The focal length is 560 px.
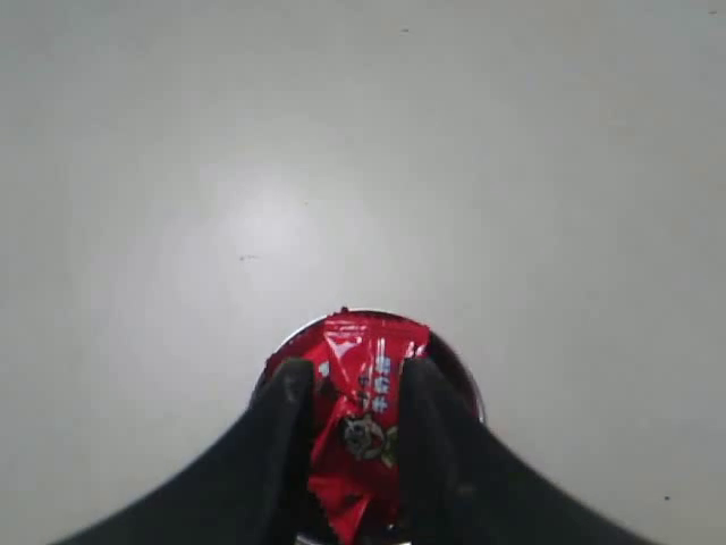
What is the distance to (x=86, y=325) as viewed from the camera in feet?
0.89

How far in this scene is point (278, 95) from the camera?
0.34 m

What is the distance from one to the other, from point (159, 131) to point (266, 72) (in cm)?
7.5

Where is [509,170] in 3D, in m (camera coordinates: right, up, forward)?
(0.076, 0.040, 0.286)

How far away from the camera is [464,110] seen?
311 mm

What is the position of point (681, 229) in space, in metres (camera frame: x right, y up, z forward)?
(0.145, 0.008, 0.255)

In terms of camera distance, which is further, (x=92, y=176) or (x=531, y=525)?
(x=92, y=176)

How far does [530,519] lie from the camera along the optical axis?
64 millimetres

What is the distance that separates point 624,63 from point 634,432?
0.668 ft

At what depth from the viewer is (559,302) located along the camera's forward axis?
0.24 metres

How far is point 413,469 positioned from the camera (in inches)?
3.90

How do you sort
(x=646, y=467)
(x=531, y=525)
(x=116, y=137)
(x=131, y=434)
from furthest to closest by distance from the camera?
(x=116, y=137) > (x=131, y=434) > (x=646, y=467) > (x=531, y=525)

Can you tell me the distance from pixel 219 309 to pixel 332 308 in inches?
2.16

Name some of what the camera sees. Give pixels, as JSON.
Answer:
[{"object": "red candy", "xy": [366, 399]}, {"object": "cup", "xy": [464, 374]}]

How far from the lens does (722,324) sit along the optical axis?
0.757 feet

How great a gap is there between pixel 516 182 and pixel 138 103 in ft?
0.77

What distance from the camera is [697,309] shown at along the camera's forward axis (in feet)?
0.77

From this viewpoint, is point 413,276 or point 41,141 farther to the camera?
point 41,141
